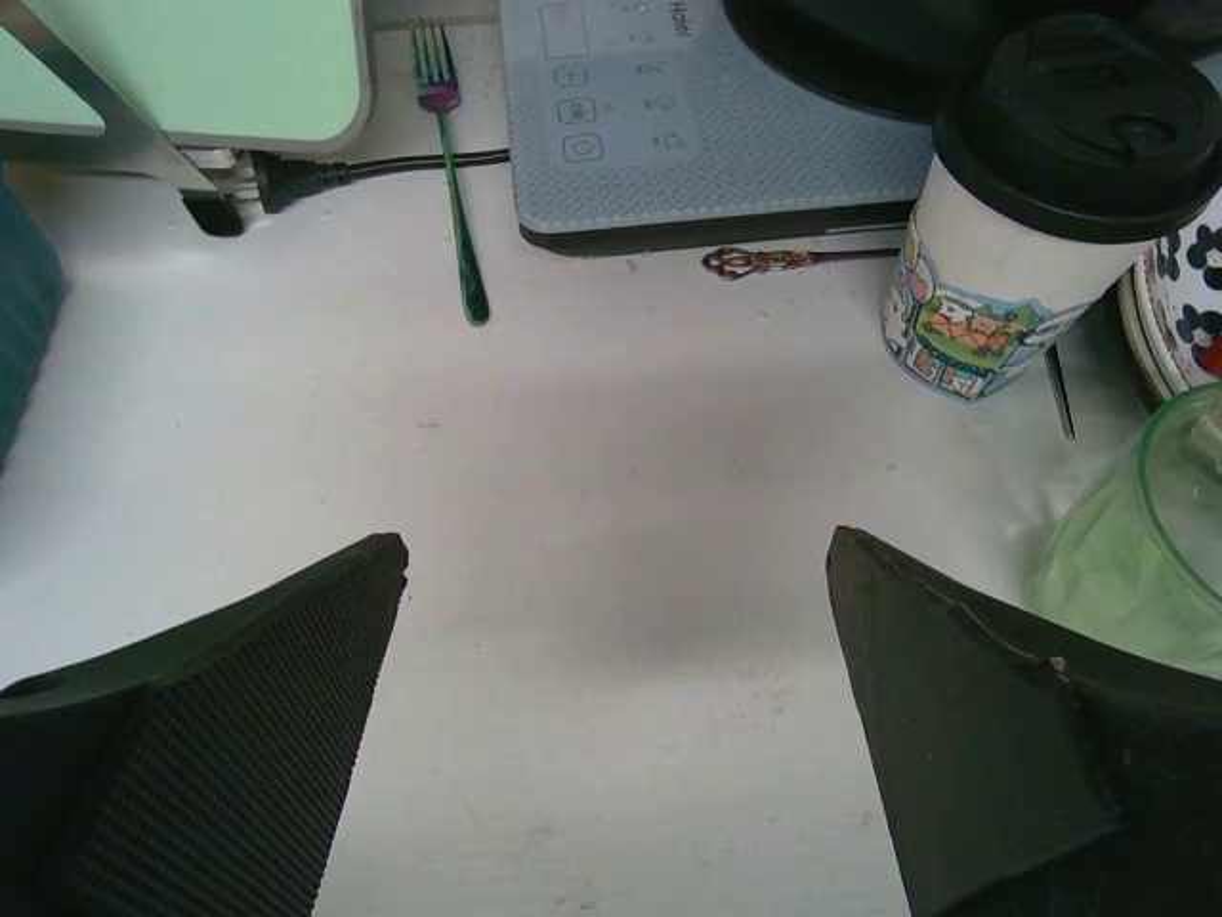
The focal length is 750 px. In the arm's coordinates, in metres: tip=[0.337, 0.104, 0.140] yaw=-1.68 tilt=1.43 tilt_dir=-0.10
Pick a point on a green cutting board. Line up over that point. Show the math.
Green cutting board: pixel (264, 75)
Spot straight below the gripper: (617, 709)
Offset right in the picture ≈ -0.148 m
Offset up in the picture ≈ 0.243 m
Picture right, in the arm's axes = (cos(yaw), sin(yaw)) = (cos(-1.68), sin(-1.68)) = (-0.109, -0.994)
Picture up, in the arm's axes = (-sin(yaw), cos(yaw)) = (0.994, -0.109)
Move = offset right · picture right + offset up · picture up = -0.148 · (-0.109, -0.994) + 0.243 · (0.994, -0.109) = (0.258, 0.121) m
Goal = tip + move = (0.337, 0.104) + (0.258, 0.121) = (0.595, 0.225) m
Length of the move = √(0.258² + 0.121²) = 0.285 m
Lined up already (within 0.02 m)? 0.285 ≥ 0.02, so no
